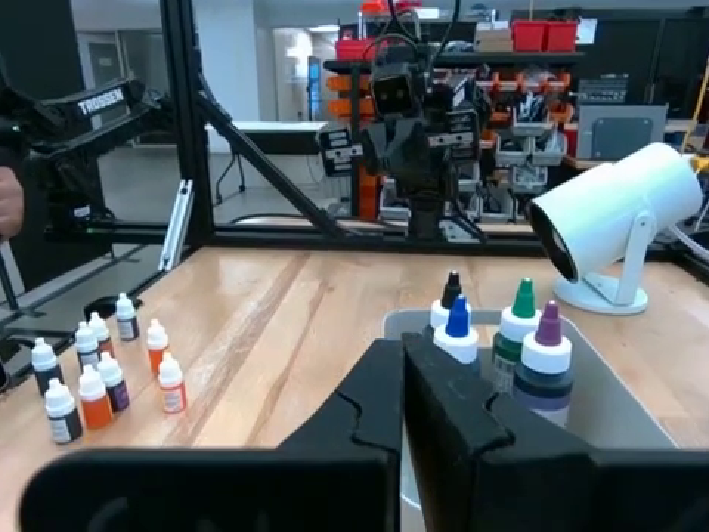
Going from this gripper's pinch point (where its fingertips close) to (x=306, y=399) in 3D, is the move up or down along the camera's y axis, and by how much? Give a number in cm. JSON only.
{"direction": "down", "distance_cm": 9.2}

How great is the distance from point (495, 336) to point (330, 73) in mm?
2651

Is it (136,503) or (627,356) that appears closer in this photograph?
(136,503)

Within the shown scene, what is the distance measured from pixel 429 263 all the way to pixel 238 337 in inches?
12.38

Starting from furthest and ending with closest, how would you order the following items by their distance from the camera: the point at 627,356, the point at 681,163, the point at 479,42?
the point at 479,42 > the point at 681,163 > the point at 627,356

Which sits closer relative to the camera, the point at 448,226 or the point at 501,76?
the point at 448,226

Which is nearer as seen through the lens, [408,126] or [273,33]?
[408,126]

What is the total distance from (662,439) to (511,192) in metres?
2.12

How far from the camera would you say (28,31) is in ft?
8.15

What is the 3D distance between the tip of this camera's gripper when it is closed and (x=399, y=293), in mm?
496

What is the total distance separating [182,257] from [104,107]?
11.44 inches

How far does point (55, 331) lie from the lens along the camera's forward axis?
2263 mm

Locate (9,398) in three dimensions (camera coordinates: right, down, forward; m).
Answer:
(-0.291, 0.111, 0.399)

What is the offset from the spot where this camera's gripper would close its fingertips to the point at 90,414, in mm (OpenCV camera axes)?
(-210, 93, 251)

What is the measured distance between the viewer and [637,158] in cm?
51.7

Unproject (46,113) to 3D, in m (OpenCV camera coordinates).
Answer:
(-0.444, -0.221, 0.686)

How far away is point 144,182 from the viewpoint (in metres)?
3.90

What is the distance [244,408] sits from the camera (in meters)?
0.39

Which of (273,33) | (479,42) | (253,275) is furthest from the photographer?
(273,33)

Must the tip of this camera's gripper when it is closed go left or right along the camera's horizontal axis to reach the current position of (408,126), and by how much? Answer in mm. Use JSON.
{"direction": "right", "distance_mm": 48}

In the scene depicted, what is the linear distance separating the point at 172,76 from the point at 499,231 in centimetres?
55.5

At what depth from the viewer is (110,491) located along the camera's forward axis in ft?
0.12

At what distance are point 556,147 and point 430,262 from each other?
1.71m

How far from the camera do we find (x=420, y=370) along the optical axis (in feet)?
0.28

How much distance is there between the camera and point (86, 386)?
1.164ft

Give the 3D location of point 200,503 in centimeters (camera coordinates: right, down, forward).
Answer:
(-1.2, 1.8, 3.6)

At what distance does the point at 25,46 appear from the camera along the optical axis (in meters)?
2.48
